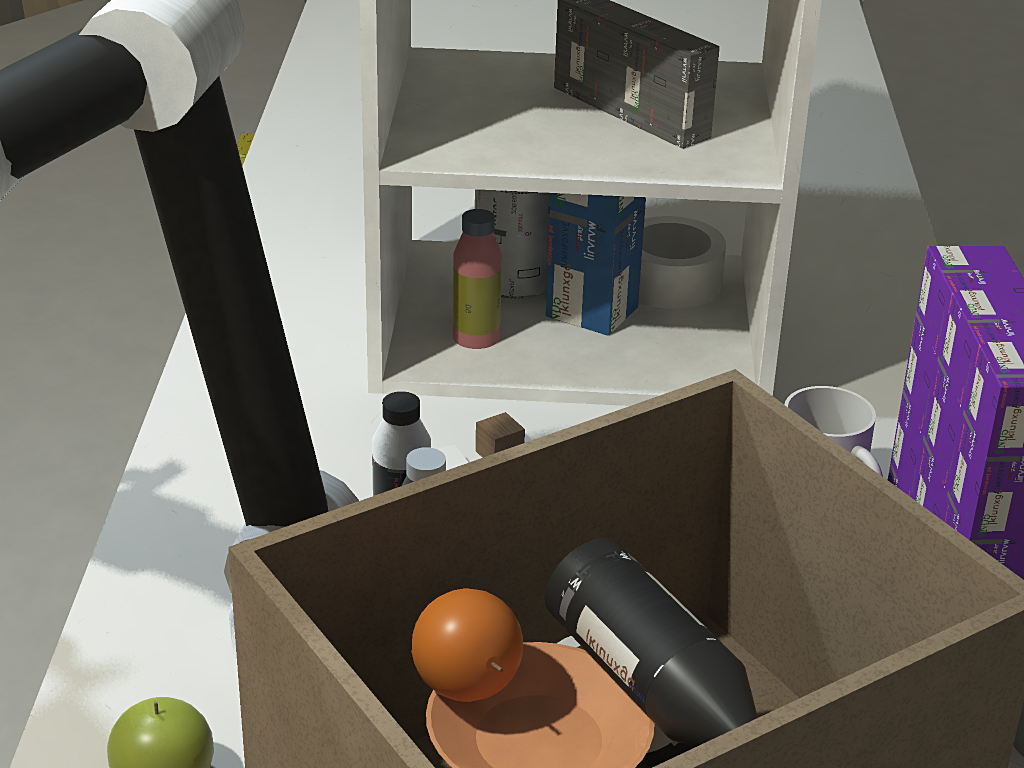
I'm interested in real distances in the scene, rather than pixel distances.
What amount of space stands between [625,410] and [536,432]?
369 mm

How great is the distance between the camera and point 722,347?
171.9 cm

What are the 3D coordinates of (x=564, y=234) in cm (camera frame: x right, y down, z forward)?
(4.9, -14.1, 170.0)

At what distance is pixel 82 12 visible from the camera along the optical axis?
177.79 inches

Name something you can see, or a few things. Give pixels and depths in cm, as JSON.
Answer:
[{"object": "box", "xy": [637, 69], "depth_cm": 159.7}]

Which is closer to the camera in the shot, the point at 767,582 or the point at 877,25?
the point at 767,582

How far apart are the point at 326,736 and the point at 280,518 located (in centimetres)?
24.7

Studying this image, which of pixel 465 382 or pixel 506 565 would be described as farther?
pixel 465 382

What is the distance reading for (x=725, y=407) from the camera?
1295 millimetres

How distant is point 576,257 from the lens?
1.705 meters

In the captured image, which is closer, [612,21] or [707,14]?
[612,21]

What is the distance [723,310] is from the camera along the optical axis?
177.7 centimetres

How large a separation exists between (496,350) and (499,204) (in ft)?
0.466

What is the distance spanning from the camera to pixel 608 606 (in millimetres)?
1119

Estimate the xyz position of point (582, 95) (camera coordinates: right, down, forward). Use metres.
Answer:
(0.065, -0.266, 1.665)

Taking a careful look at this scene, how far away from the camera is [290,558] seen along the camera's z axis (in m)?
1.129

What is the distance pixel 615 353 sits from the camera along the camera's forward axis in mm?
1705

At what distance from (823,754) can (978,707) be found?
13.2 cm
